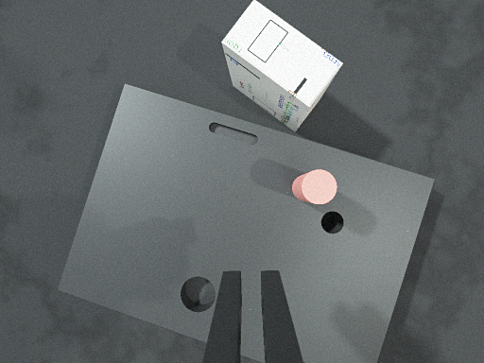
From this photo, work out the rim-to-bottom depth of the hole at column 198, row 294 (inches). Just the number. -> 0.5
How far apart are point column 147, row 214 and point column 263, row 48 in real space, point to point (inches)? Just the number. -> 3.9
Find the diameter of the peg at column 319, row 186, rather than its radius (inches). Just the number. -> 0.5
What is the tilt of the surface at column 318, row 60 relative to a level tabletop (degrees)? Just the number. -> 0
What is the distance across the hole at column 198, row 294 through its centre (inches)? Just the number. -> 0.7
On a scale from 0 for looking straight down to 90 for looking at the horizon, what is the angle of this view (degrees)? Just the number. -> 4
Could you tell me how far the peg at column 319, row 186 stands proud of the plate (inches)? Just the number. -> 1.6
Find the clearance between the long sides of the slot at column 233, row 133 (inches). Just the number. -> 0.2
